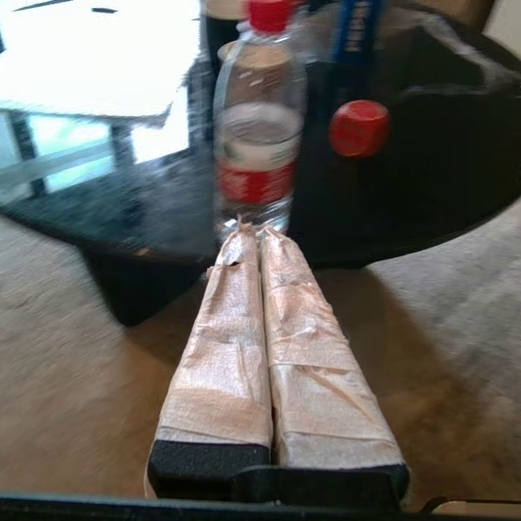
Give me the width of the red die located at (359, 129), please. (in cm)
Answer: 6.7 centimeters
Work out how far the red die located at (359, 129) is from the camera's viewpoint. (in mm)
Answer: 528 millimeters
